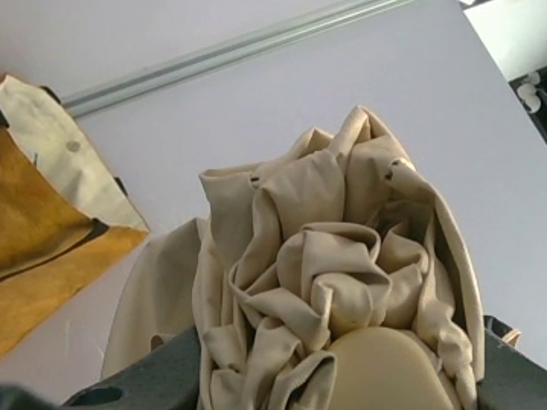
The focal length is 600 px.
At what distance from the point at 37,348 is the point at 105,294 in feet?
0.351

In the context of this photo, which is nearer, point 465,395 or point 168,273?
point 465,395

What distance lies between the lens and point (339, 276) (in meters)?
0.090

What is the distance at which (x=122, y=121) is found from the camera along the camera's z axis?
0.932 metres

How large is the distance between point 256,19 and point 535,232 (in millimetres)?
549

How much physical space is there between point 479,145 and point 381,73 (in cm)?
19.9

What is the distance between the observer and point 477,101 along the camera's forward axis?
96.9 cm

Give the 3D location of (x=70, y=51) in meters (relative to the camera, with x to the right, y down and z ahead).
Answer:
(-0.264, -0.203, 0.822)

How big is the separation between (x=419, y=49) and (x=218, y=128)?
1.206ft

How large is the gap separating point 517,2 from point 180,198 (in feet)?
3.753

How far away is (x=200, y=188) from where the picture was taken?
90.4cm

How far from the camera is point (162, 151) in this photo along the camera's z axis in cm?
92.0

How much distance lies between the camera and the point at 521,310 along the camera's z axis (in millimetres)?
860

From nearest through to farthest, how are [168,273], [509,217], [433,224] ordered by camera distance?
[433,224]
[168,273]
[509,217]

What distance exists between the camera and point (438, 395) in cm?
7.8

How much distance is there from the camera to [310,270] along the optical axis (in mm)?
92

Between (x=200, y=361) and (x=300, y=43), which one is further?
(x=300, y=43)

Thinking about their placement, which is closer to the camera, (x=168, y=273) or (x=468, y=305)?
(x=468, y=305)

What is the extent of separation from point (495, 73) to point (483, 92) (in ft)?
0.148

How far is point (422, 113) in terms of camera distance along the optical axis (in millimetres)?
958

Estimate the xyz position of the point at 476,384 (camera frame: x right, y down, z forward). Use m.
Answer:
(0.027, 0.024, 0.078)

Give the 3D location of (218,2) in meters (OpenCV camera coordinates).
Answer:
(-0.076, -0.285, 0.856)

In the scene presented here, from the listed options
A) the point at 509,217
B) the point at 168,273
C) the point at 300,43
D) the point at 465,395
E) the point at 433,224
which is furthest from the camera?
the point at 300,43
